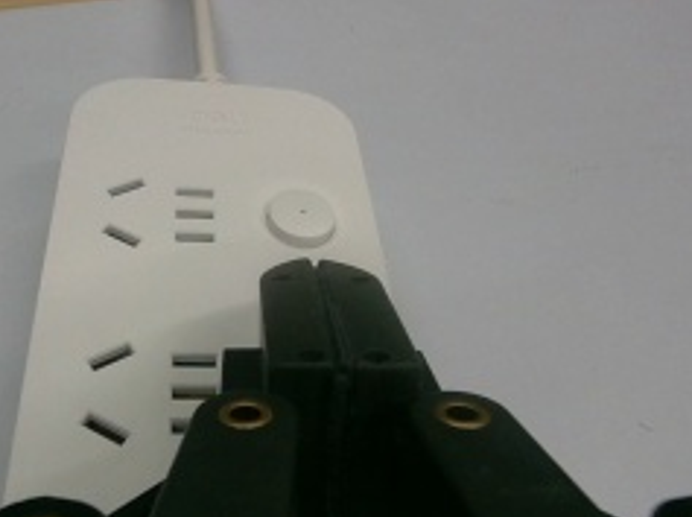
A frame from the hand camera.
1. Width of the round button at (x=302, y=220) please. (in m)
0.014 meters.
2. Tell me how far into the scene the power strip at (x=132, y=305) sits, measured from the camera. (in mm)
115 millimeters.
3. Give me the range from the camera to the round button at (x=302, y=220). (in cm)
13.0 centimeters.
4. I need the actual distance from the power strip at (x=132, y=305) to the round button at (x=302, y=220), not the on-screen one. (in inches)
1.5 inches.
